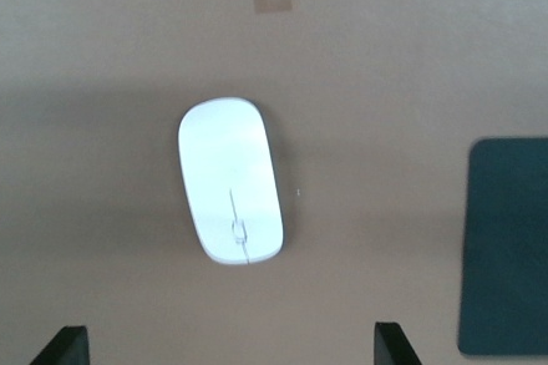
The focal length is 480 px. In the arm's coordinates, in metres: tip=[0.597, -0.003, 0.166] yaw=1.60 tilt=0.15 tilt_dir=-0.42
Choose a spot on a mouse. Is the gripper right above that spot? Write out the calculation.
Mouse: pixel (223, 140)
Going straight down, the gripper lands at: (264, 189)
Gap right in the image ≈ -0.026 m
Gap up in the image ≈ 0.034 m
Image right, in the arm's axes = (cos(yaw), sin(yaw)) = (cos(1.60), sin(1.60)) = (-0.029, 1.000)
Image up, in the arm's axes = (-sin(yaw), cos(yaw)) = (-1.000, -0.029)
Move = gap right × image right + gap up × image up = -0.026 × (-0.029, 1.000) + 0.034 × (-1.000, -0.029) = (-0.033, -0.027) m
Goal = tip + move = (0.597, -0.003) + (-0.033, -0.027) = (0.564, -0.030) m
Distance to move = √((-0.033)² + (-0.027)²) = 0.043 m
Lined up (within 0.02 m)? 0.043 ≥ 0.02, so no
